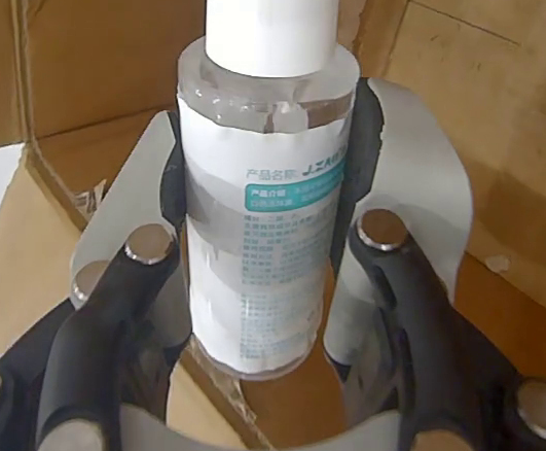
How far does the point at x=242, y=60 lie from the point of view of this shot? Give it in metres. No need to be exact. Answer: about 0.09 metres
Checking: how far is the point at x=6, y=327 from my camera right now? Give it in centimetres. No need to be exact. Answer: about 30 centimetres
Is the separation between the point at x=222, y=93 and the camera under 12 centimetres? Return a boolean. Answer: true
